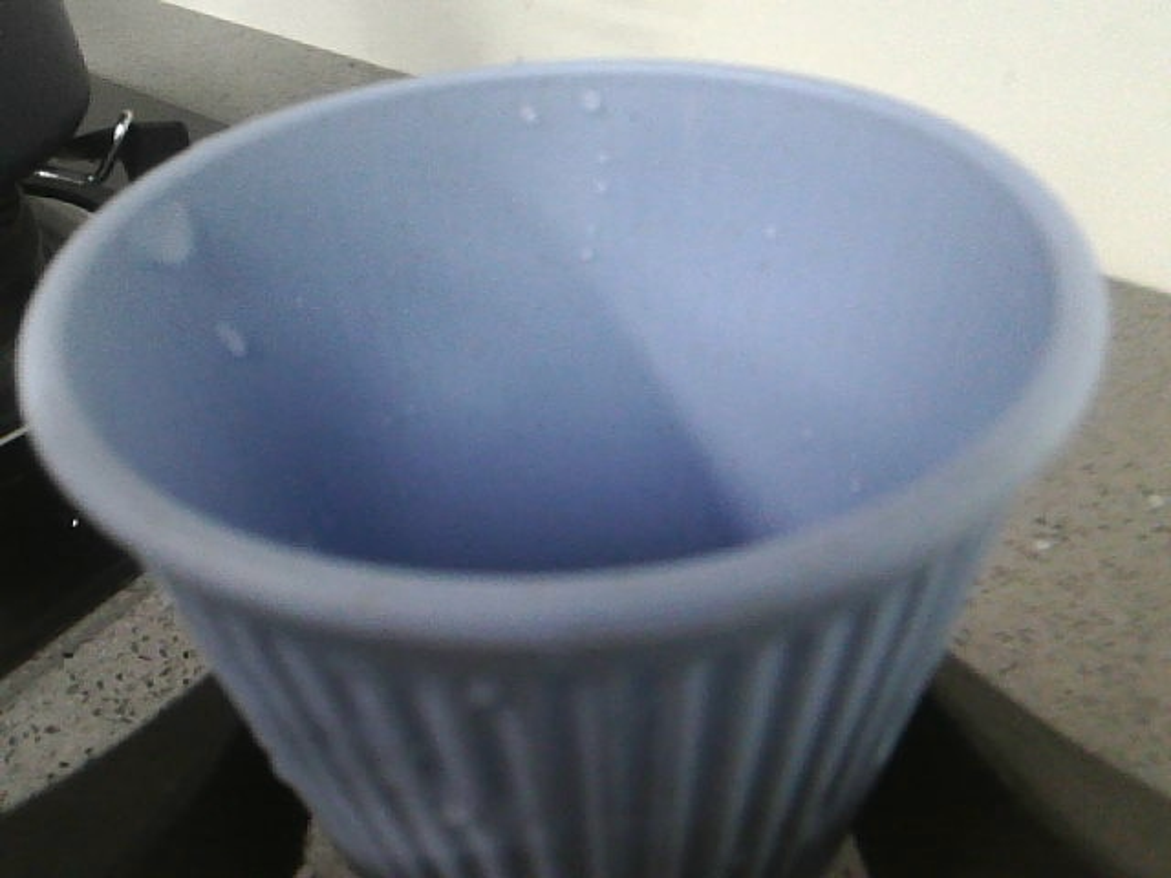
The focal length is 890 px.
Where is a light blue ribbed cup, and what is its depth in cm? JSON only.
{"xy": [562, 428], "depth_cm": 12.2}
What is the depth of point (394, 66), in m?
0.471
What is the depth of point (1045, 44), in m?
0.298
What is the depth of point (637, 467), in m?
0.127
